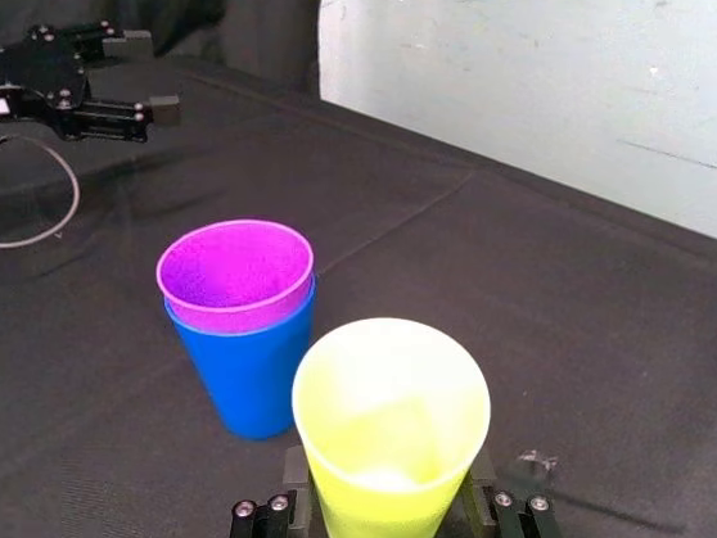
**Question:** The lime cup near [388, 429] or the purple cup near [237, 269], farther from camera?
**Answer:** purple cup

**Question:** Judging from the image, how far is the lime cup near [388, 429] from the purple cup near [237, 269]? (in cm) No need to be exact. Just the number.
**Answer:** 11

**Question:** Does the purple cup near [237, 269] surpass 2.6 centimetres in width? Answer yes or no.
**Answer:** Yes.

